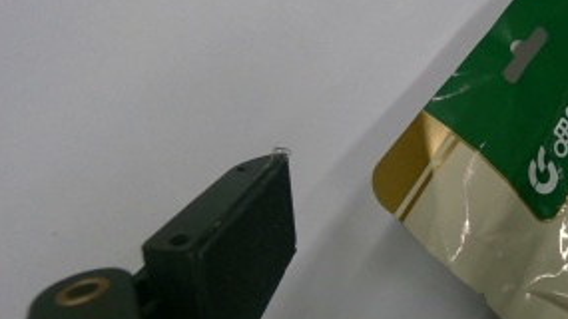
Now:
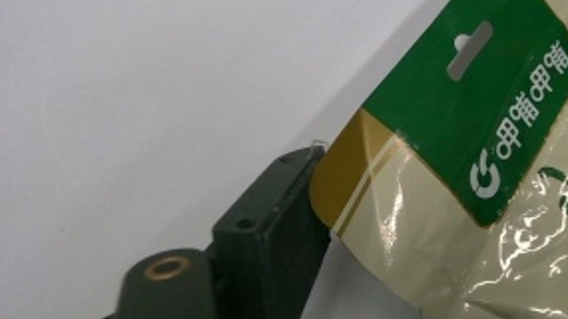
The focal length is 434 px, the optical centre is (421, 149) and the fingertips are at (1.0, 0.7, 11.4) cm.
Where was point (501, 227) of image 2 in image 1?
[561, 222]
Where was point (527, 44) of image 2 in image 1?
out of view
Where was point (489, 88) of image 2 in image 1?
[545, 90]
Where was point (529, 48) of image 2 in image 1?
out of view
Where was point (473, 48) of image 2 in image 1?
[528, 53]
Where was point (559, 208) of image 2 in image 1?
out of view
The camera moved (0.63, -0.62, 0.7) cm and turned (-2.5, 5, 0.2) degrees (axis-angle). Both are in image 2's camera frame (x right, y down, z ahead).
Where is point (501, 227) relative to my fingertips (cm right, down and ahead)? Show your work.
Match in image 1: (561, 222)
Lens distortion: small
Without the rotation = (561, 222) rotated by (2.5, -5, -0.2) degrees = (520, 201)
Shift in y = 201 - 227 = -26 px
Pixels from centre = 201 - 149 = 52 px
Depth = (focal length * move down - pixels from centre * move ahead) / shift = (434 * (-0.62) - 52 * 0.7) / (-26) = (-269.08 - 36.4) / (-26) = -305.48 / (-26) = 11.7 cm
Right of the camera = (x - centre x) * depth / focal length = (501 - 421) * 11.7 / 434 = 2.2 cm
Down from the camera = (y - centre y) * depth / focal length = (227 - 149) * 11.7 / 434 = 2.1 cm
From the fingertips = (right, down, depth) - fingertips = (2.2, 2.1, 11.7) - (1.0, 0.7, 11.4) = (1.2, 1.4, 0.3) cm
Between the fingers? maybe
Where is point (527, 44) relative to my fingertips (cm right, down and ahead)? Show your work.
Match in image 1: out of view, so can't triangulate
Depth by eye ~ 13.3 cm
Right of the camera = (x - centre x) * depth / focal length = (527 - 421) * 13.3 / 434 = 3.2 cm
Down from the camera = (y - centre y) * depth / focal length = (44 - 149) * 13.3 / 434 = -3.2 cm
From the fingertips = (right, down, depth) - fingertips = (3.2, -3.2, 13.3) - (1.0, 0.7, 11.4) = (2.2, -3.9, 1.9) cm
Between the fingers? no
